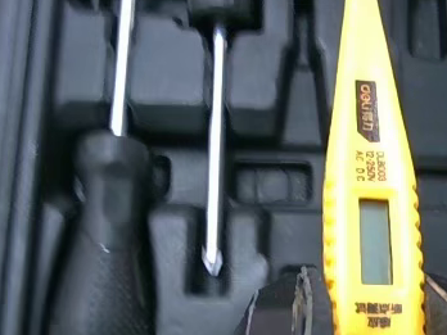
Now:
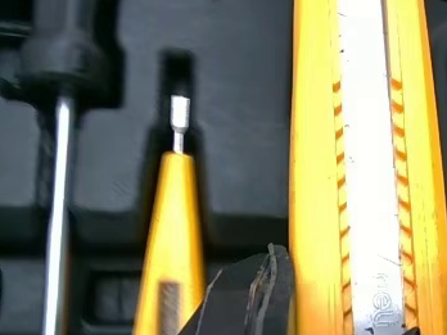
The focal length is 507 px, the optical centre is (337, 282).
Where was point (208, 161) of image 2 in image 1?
[329, 72]
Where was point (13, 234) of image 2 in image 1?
[187, 125]
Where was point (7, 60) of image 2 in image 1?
[175, 2]
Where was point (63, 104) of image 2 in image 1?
[218, 33]
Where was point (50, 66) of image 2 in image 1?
[213, 1]
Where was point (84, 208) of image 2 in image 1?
[237, 107]
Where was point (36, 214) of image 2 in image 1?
[203, 111]
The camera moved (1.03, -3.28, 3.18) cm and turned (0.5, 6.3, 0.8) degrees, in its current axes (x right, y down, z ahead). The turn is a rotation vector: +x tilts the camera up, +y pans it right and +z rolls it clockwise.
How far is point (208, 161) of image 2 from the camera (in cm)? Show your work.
Match in image 1: (329, 72)
Lens distortion: small
With the camera's turn undone = (329, 72) rotated by (-0.5, -6.3, -0.8) degrees = (270, 76)
Shift in y = 76 - 161 = -85 px
Pixels from centre = 76 - 282 = -206 px
Depth = (focal length * move down - pixels from centre * move ahead) / shift = (507 * (-3.28) - (-206) * 3.18) / (-85) = (-1662.96 - (-655.08)) / (-85) = -1007.88 / (-85) = 11.9 cm
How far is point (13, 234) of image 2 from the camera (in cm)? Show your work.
Match in image 1: (187, 125)
Lens distortion: small
With the camera's turn undone = (187, 125) rotated by (-0.5, -6.3, -0.8) degrees = (122, 126)
Shift in x = 122 - 13 = 109 px
Pixels from centre = 122 - 337 = -215 px
Depth = (focal length * move right - pixels from centre * move ahead) / shift = (507 * 1.03 - (-215) * 3.18) / 109 = (522.21 - (-683.7)) / 109 = 1205.91 / 109 = 11.1 cm
